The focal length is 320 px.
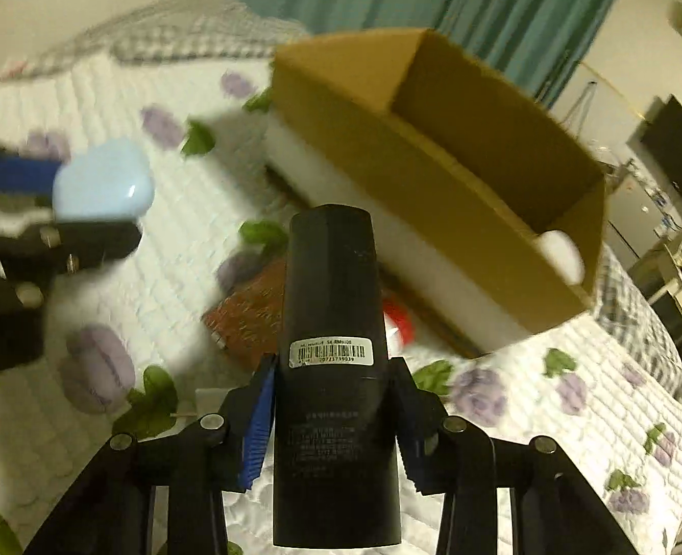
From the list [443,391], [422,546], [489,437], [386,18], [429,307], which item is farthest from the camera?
[386,18]

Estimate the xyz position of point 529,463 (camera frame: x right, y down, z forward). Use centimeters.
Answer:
(4.9, 4.7, 5.9)

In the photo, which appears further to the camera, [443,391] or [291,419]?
[443,391]

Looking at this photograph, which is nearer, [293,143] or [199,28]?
[293,143]

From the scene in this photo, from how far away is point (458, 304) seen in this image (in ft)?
0.60

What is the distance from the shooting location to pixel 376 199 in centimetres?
17.2

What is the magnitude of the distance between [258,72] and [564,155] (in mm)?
323

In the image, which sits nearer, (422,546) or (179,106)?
(422,546)

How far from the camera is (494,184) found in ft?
0.97

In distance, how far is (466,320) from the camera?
7.42 inches

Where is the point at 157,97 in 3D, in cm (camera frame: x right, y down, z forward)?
(-15.0, -15.0, 19.6)

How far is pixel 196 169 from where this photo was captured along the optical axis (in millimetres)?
204

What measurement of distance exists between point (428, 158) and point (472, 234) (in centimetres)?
4.2

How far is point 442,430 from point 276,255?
15.4 cm

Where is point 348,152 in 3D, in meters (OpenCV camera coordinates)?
(0.005, -0.068, 0.162)

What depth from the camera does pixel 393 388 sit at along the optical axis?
0.324ft

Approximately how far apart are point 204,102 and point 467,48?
2132mm

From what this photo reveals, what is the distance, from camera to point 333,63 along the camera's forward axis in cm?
20.1

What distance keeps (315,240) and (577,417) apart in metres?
0.26

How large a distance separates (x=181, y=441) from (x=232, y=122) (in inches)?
9.94

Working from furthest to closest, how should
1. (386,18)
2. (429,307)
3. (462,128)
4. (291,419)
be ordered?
1. (386,18)
2. (462,128)
3. (429,307)
4. (291,419)

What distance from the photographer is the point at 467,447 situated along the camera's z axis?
6.5 centimetres

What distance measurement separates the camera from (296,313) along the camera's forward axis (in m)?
0.11
